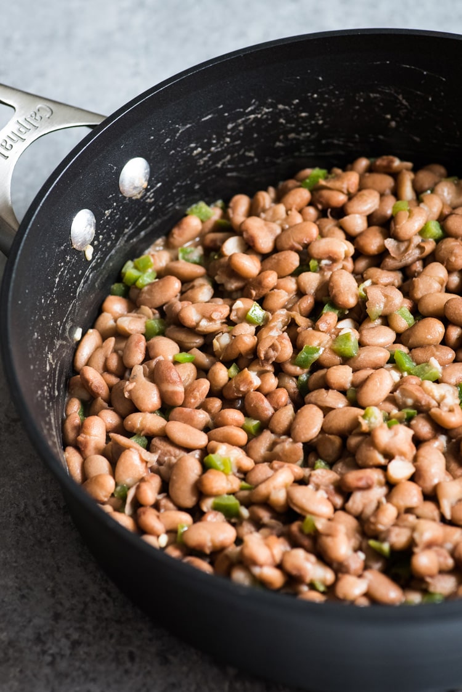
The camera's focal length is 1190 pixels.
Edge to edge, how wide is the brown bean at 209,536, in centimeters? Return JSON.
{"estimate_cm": 0.8}
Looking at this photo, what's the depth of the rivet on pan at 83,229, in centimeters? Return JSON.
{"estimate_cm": 37.4}
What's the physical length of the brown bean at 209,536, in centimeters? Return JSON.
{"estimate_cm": 1.4}
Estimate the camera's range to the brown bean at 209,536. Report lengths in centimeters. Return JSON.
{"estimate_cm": 31.6}
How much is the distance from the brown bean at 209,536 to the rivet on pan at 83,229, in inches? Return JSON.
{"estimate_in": 4.4}
